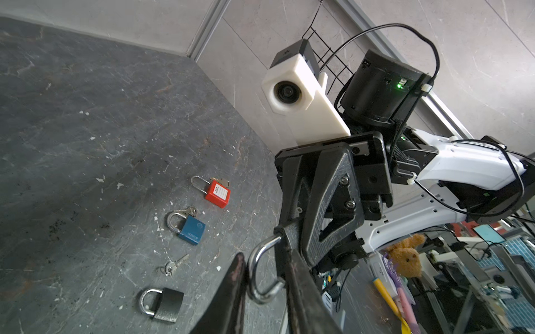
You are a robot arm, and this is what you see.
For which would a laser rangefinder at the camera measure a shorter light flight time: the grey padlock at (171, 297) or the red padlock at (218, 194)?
the grey padlock

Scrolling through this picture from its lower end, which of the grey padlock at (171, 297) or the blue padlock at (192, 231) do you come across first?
the grey padlock

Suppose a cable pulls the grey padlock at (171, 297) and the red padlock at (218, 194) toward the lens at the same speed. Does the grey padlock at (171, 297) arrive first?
yes

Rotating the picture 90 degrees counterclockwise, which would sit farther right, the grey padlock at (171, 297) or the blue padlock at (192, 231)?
the grey padlock

